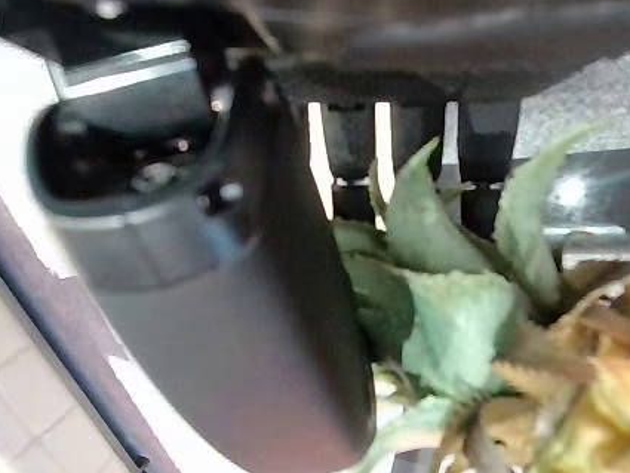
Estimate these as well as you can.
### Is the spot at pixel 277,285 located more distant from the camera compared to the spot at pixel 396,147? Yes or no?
no

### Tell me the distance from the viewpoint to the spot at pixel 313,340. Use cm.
7.1

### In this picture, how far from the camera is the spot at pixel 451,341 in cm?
9.3

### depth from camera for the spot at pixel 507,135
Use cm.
10.9

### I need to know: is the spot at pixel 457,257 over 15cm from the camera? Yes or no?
no

